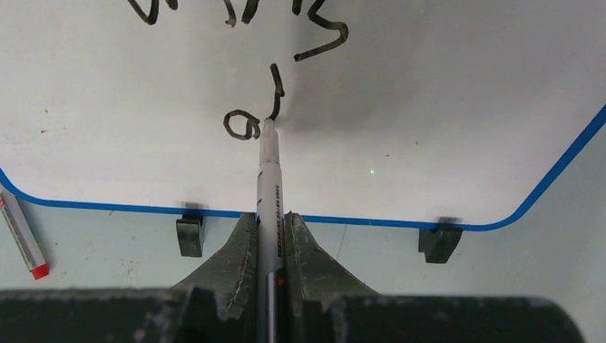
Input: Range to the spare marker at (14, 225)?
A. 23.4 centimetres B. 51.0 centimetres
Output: A
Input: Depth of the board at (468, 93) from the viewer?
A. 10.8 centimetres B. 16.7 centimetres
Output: B
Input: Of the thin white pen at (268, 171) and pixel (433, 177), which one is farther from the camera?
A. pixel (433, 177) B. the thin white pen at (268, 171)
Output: A
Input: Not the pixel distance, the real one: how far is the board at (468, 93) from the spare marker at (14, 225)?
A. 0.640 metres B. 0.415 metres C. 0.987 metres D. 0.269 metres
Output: D
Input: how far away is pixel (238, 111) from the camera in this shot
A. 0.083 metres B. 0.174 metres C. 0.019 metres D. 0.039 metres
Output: B
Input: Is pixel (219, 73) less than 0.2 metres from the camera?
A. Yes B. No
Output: A
